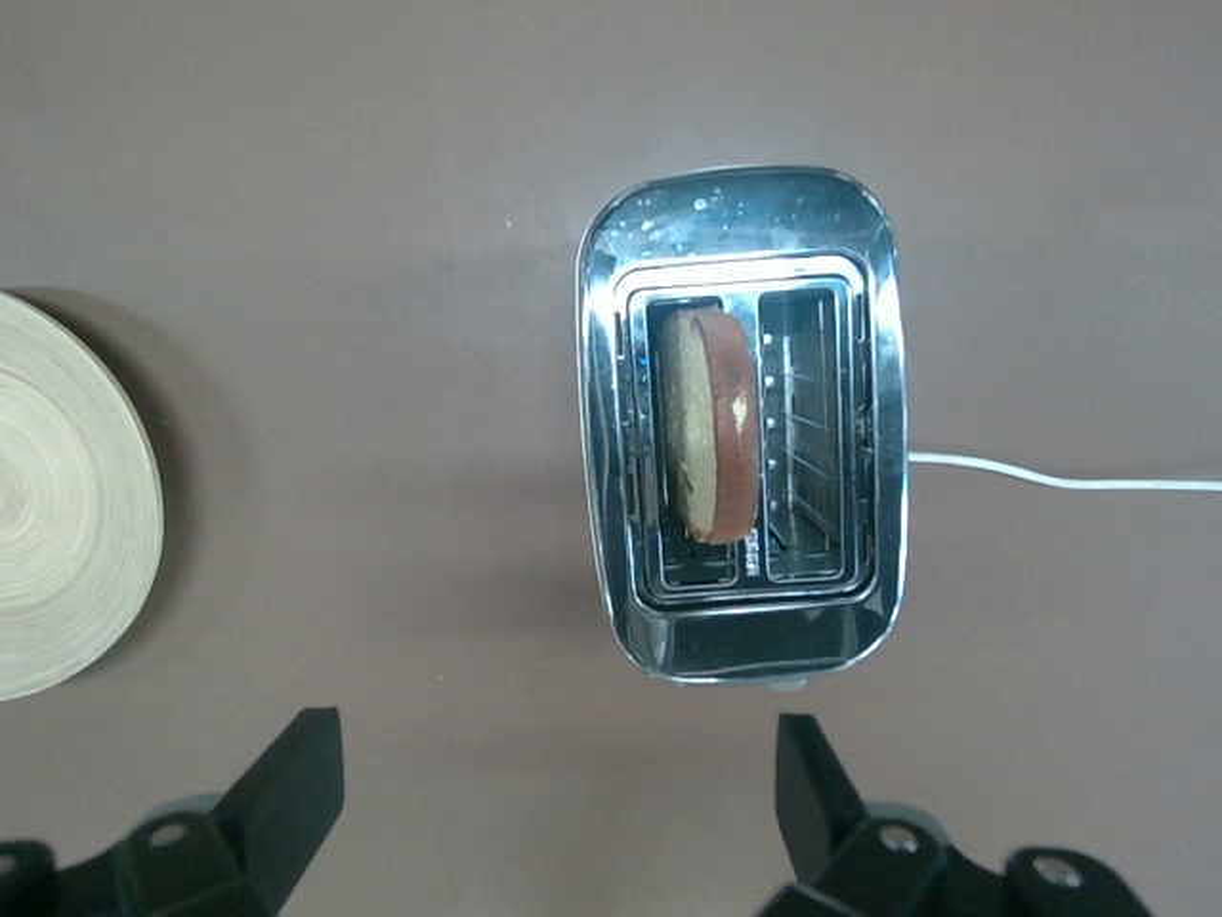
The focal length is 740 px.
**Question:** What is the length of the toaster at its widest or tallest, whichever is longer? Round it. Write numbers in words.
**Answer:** Twenty-five centimetres.

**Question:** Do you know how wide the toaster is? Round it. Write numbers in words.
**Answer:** Fifteen centimetres.

